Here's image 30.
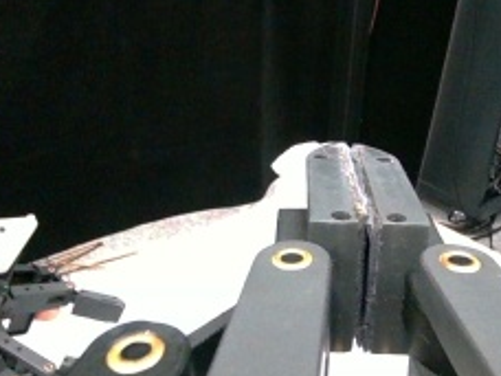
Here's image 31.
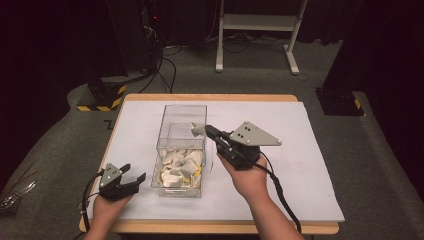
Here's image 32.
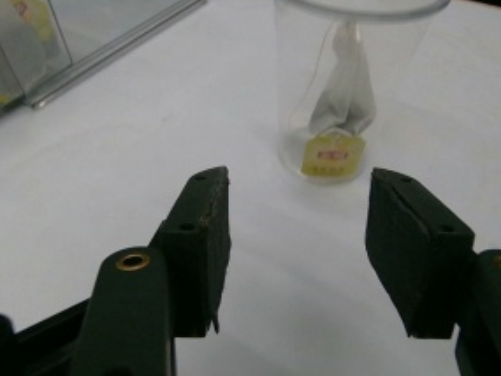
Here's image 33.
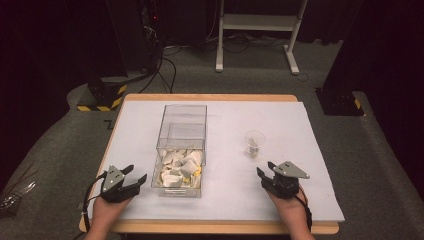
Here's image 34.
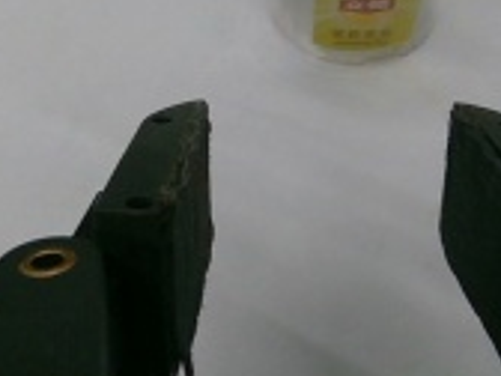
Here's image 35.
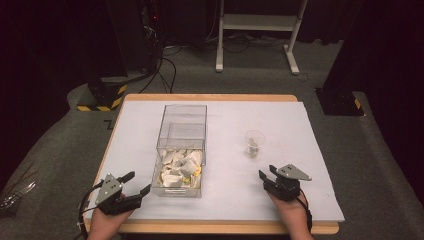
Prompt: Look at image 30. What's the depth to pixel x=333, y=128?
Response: ~1.63 m

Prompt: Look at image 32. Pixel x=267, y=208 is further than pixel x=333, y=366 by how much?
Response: ~0.05 m

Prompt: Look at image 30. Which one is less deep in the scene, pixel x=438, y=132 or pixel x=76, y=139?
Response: Pixel x=76, y=139

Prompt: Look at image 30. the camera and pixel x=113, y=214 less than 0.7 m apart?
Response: No

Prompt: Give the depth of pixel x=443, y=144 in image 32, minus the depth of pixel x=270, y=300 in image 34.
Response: 0.08 m

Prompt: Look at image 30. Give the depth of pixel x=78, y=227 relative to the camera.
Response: ~1.34 m

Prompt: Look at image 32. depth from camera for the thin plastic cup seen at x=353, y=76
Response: ~0.15 m

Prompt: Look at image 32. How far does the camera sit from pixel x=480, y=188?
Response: ~0.19 m

